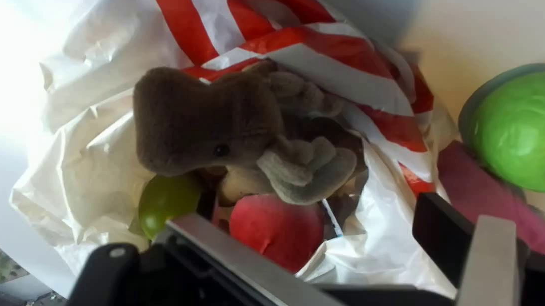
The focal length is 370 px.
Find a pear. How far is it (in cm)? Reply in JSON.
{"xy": [166, 203], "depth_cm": 28.9}
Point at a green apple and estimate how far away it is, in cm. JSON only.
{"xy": [523, 131], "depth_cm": 22.9}
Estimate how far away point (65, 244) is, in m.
0.29
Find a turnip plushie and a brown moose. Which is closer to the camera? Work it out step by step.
Turnip plushie: at (276, 228), depth ≈ 27.0 cm
Brown moose: at (206, 120), depth ≈ 16.9 cm
Compare the depths: 16.9 < 27.0
Closer: brown moose
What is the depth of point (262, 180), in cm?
23.3
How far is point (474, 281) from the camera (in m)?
0.09
